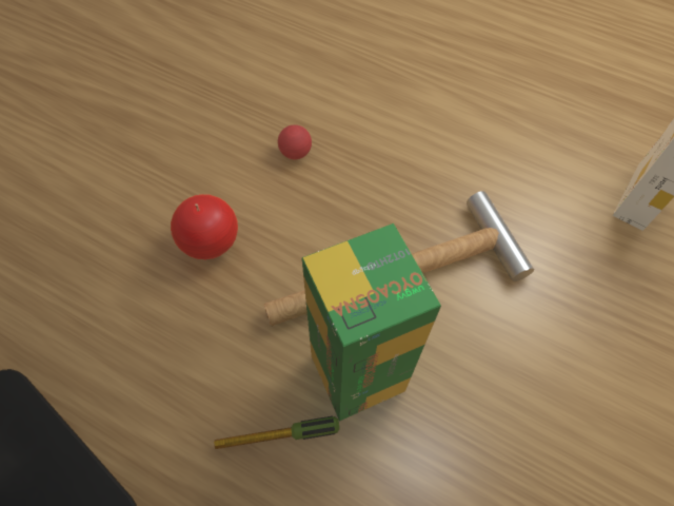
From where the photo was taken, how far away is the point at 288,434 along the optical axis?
0.525m

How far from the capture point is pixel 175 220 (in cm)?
58.9

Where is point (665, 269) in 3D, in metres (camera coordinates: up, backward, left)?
(-0.019, -0.630, -0.377)

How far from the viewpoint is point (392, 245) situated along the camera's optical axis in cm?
39.6

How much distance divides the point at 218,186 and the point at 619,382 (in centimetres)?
50.1

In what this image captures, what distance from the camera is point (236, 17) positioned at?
0.837 metres

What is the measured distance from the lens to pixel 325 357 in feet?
1.522

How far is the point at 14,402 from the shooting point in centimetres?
54.1

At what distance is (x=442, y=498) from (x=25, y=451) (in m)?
0.390

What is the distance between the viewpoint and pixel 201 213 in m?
0.583

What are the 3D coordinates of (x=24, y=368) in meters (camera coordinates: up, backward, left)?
(-0.118, -0.568, 0.319)

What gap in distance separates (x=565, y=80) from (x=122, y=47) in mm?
635

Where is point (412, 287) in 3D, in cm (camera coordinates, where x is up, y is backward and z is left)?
(-2.4, -37.9, -5.2)

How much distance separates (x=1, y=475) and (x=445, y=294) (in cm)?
46.7

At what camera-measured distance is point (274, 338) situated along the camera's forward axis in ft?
1.920

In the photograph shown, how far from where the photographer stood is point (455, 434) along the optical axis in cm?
53.8
